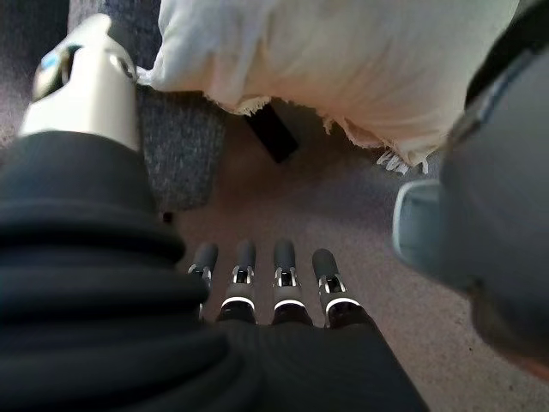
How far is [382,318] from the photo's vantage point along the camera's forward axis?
0.436 metres

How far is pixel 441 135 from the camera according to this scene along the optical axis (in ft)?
1.103

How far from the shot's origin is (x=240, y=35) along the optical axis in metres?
0.216

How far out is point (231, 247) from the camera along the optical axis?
2.436ft

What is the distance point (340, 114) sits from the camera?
0.320 meters

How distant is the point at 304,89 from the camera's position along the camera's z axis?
0.896 feet

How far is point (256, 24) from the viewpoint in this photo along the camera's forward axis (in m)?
0.212

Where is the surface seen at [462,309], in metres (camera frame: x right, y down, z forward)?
(0.270, 0.154, 0.355)

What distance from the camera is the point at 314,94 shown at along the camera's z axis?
0.926ft

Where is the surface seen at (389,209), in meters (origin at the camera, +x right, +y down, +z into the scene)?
(0.213, 0.029, 0.428)

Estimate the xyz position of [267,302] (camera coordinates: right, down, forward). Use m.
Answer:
(0.030, 0.261, 0.630)

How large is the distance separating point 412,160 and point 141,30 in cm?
36.3

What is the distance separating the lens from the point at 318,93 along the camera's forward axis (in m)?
0.280

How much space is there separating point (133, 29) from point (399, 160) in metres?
0.390

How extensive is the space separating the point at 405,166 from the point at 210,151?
0.965 ft
